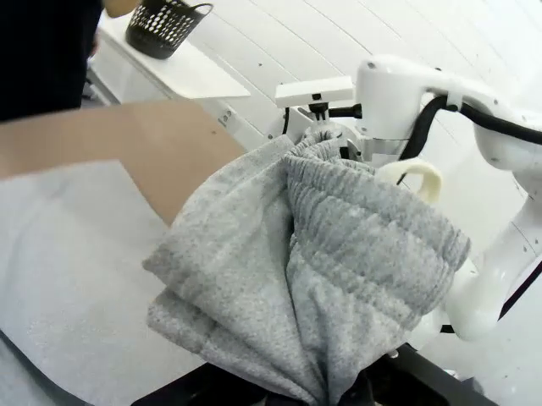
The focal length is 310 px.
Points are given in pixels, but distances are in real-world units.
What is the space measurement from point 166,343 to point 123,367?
0.061 metres

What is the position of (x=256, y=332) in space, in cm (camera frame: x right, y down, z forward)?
(-0.4, 3.4, 7.8)

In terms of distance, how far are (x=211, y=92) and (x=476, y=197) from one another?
1530mm

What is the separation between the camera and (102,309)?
0.912 feet

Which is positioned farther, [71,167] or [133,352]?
[71,167]

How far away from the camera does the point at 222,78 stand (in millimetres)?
1171

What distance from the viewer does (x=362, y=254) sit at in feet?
0.266

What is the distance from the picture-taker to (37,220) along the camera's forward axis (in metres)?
0.284

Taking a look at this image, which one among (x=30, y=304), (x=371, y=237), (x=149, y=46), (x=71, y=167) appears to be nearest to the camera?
(x=371, y=237)

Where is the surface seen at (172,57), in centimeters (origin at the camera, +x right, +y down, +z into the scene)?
(-35.2, -53.7, 97.5)

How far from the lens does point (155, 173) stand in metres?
0.489

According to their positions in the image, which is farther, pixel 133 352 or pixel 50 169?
pixel 50 169

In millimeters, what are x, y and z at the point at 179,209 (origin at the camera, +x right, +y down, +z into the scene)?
(-143, 3, 471)

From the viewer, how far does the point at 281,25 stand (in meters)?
1.536

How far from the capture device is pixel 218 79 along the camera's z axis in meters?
1.127

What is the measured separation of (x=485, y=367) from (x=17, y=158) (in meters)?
3.007

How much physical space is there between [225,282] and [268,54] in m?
1.769

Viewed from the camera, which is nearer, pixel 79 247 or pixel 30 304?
pixel 30 304

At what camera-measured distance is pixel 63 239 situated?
0.296 meters

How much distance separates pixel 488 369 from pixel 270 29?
9.972 ft

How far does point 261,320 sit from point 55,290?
283mm

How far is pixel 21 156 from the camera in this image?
313mm

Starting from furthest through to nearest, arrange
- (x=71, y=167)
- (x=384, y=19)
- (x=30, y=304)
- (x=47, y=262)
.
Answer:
1. (x=384, y=19)
2. (x=71, y=167)
3. (x=47, y=262)
4. (x=30, y=304)
